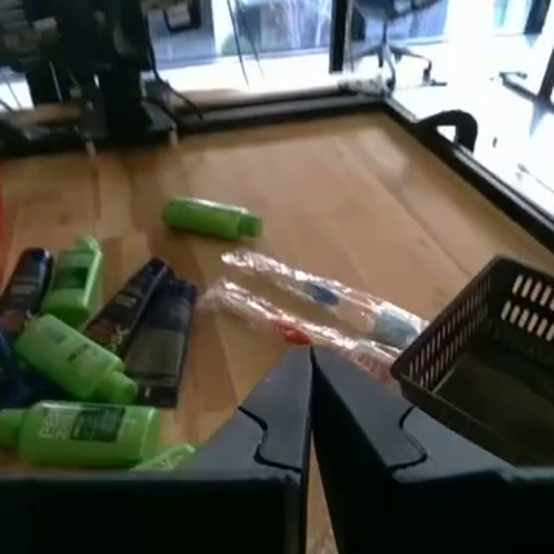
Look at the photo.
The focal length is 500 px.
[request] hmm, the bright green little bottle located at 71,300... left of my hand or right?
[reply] left
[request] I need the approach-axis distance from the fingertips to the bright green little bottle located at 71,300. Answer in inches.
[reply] 10.2
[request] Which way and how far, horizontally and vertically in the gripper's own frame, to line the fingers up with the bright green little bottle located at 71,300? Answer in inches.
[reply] left: 6.5, down: 3.9
